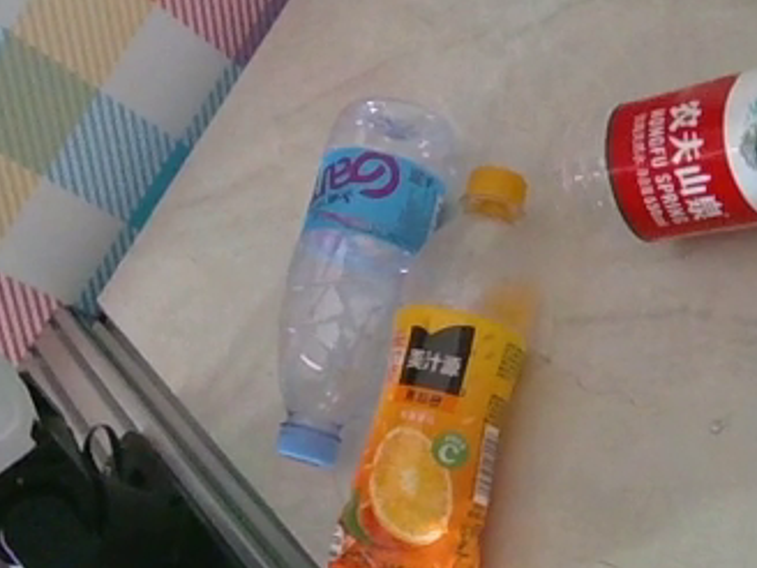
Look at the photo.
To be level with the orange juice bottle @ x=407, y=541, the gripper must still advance 20.4 cm.
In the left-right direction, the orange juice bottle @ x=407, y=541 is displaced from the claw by 1.5 cm to the right.
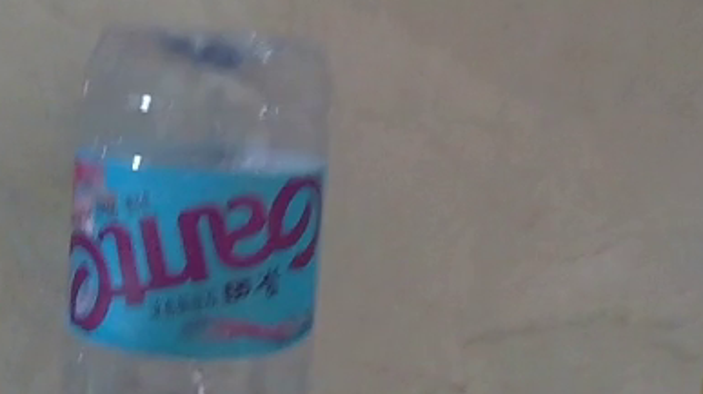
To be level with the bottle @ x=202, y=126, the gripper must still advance 9.1 cm.
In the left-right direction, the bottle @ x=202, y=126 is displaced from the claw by 3.5 cm to the left.
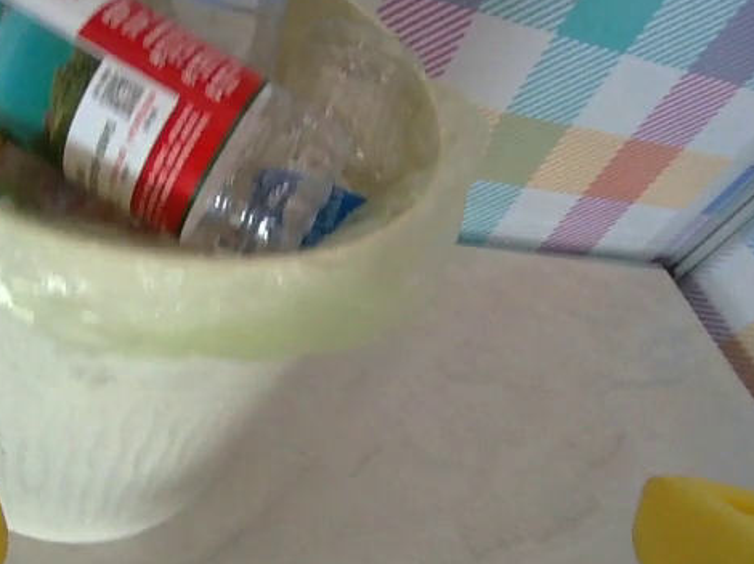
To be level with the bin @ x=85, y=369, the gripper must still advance 12.2 cm.
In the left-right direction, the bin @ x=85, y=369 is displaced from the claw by 8.3 cm to the left.
